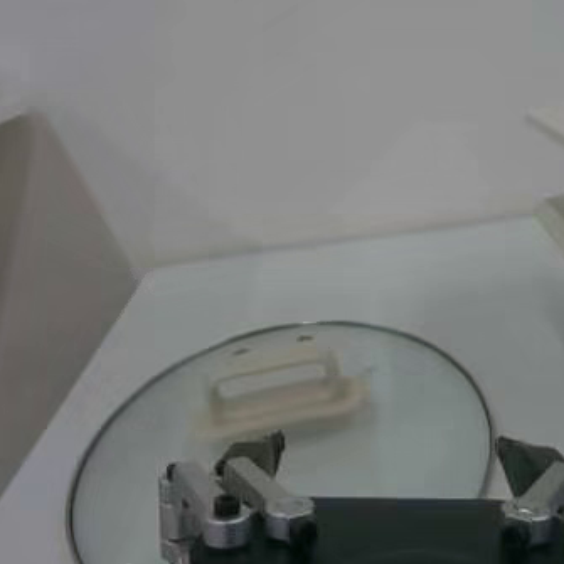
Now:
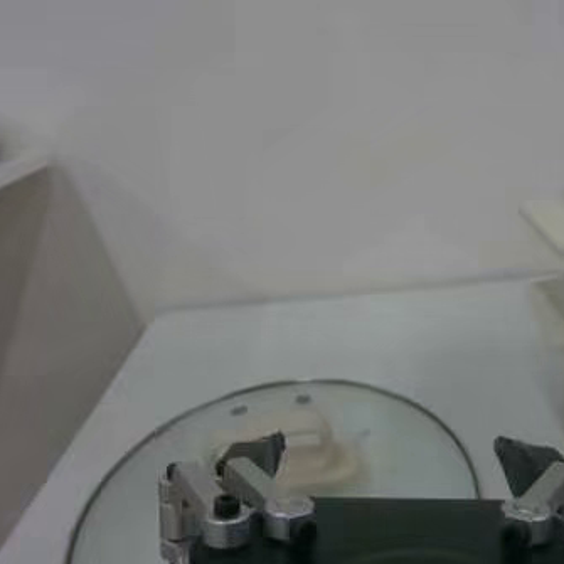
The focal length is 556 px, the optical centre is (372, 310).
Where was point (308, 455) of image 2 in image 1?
[313, 387]
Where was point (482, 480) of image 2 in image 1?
[492, 408]
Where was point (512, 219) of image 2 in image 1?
[512, 156]
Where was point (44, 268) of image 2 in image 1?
[31, 225]
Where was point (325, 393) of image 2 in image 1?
[329, 332]
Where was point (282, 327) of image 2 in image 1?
[279, 274]
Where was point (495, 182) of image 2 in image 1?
[494, 117]
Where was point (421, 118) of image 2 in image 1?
[415, 50]
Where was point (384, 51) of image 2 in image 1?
out of view
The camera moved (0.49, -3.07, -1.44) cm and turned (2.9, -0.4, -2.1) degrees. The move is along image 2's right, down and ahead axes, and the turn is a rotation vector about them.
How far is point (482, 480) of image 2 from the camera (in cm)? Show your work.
In image 1: (492, 408)
Lens distortion: small
Without the rotation = (492, 408) rotated by (-2.9, 0.4, 2.1) degrees = (493, 442)
Parallax in y = 442 - 480 = -38 px
Pixels from centre = 442 - 310 = 132 px
Depth = (focal length · move down - pixels from centre · move ahead) / parallax = (556 · (-3.07) - 132 · (-1.44)) / (-38) = (-1706.92 - (-190.08)) / (-38) = -1516.84 / (-38) = 39.9 cm
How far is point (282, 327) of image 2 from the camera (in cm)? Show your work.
In image 1: (279, 274)
Lens distortion: small
Without the rotation = (279, 274) rotated by (-2.9, 0.4, 2.1) degrees = (284, 299)
Parallax in y = 299 - 327 = -28 px
Pixels from centre = 299 - 310 = -11 px
Depth = (focal length · move down - pixels from centre · move ahead) / parallax = (556 · (-3.07) - (-11) · (-1.44)) / (-28) = (-1706.92 - 15.84) / (-28) = -1722.76 / (-28) = 61.5 cm
